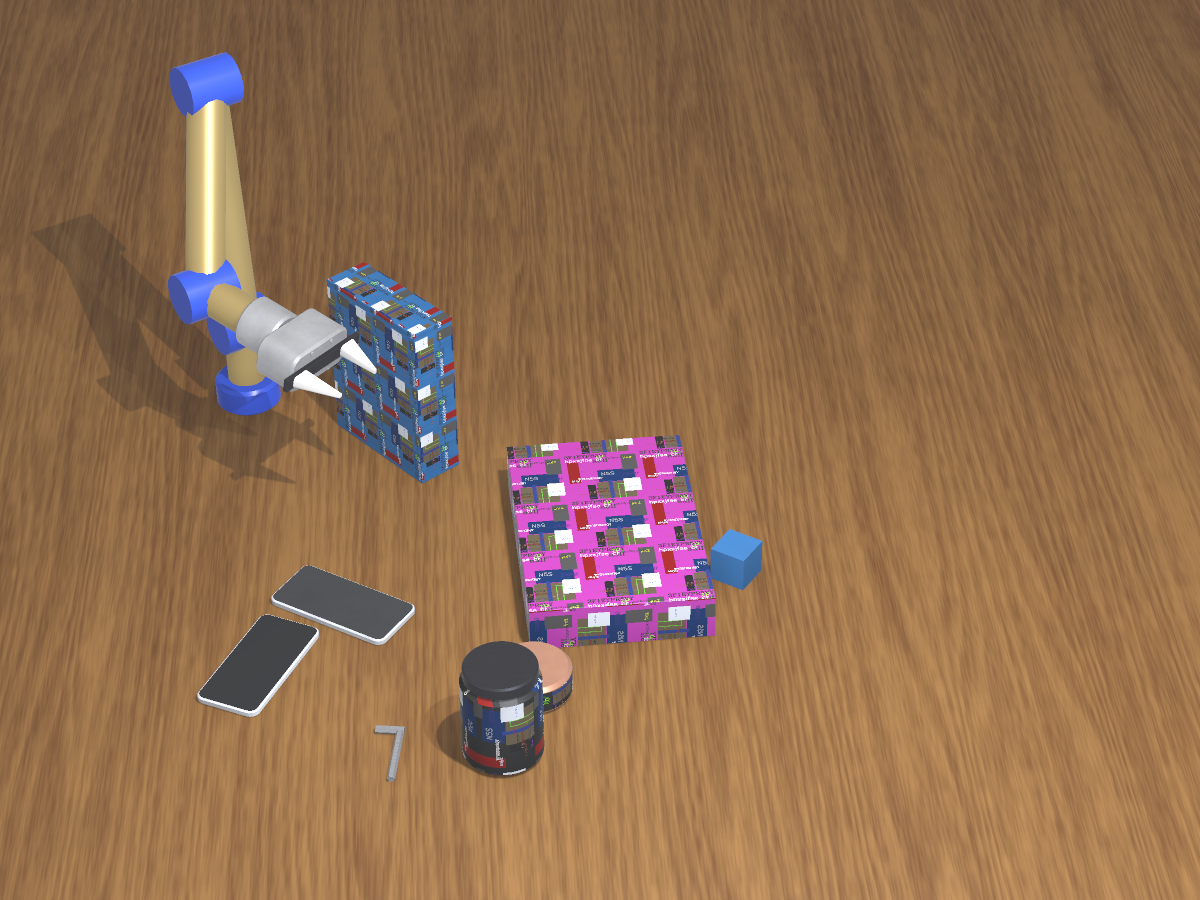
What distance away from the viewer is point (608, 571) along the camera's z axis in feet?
9.843

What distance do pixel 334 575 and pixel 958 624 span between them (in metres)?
0.695

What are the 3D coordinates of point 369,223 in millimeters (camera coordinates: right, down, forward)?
(-310, -305, 3694)

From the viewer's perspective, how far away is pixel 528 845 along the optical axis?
273.7 cm

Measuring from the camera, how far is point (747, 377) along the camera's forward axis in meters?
3.393

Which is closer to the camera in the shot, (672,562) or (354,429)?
(672,562)

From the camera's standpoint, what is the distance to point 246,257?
3238mm

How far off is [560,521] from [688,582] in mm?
178

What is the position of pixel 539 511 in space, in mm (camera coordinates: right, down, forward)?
(-68, 69, 3088)

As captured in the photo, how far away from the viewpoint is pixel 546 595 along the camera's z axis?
2968mm

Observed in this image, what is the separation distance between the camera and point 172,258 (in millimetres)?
3627

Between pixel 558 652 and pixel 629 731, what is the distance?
120 mm

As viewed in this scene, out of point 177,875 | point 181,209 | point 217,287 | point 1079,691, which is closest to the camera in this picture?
point 177,875

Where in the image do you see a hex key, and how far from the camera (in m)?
(396, 746), 2.845 m

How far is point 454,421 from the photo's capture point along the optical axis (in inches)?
126.44

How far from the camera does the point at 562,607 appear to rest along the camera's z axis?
2.951 m

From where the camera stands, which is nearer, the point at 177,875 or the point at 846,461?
the point at 177,875

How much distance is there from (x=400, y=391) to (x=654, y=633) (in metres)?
0.437

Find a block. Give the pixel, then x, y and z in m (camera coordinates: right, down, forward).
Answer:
(736, 559), at (0.151, 0.121, 3.038)
